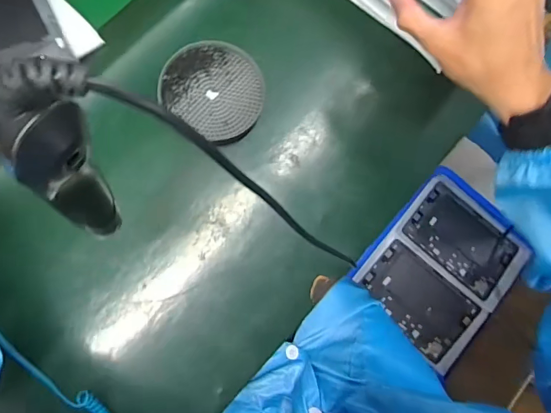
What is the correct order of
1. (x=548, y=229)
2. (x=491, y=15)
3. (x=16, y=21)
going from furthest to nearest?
(x=16, y=21) → (x=548, y=229) → (x=491, y=15)

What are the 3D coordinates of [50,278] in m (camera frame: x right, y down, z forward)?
(-0.233, 0.075, 0.421)

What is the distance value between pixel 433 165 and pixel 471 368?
0.68m

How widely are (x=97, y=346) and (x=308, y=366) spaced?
0.28 m

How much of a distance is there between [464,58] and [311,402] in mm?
419

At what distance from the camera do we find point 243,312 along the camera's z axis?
0.44 metres

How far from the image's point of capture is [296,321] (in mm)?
450

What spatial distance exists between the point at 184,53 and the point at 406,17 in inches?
9.57

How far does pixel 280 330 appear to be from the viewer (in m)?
0.44

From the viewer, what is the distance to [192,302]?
1.434 feet

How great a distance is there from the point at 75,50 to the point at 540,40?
42.9 cm

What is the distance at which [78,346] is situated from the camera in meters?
0.41

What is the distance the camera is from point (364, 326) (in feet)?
1.96

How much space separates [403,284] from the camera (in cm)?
97.2

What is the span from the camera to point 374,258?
960 mm

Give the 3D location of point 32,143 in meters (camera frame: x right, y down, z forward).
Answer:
(-0.086, -0.022, 0.144)

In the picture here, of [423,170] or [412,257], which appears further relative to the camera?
[412,257]

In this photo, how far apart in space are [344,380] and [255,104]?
365 millimetres

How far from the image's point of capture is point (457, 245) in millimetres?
988

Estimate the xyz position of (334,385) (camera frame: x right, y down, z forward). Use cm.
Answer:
(7.7, 23.4, 53.3)

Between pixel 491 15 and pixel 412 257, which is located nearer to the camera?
pixel 491 15

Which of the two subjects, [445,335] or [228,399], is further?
[445,335]

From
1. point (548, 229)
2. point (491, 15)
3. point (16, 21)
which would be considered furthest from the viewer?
point (16, 21)
